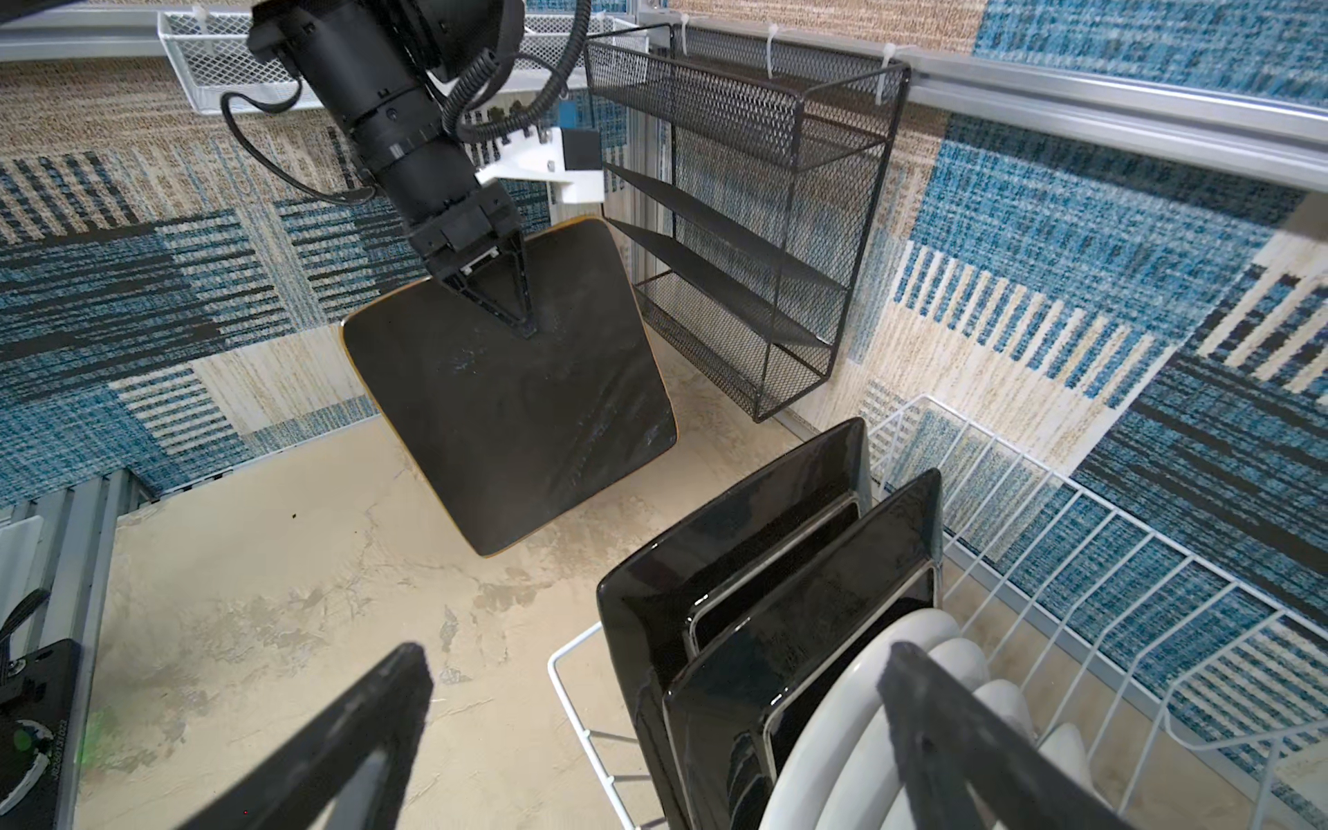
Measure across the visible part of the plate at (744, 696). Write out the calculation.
True span ≈ 21.3 cm
Edges: (684, 793), (938, 472)
Span in the image = √((938 - 684)² + (793 - 472)²) = 409 px
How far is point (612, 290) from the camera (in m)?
0.391
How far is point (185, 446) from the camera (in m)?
0.589
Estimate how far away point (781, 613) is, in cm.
22.2
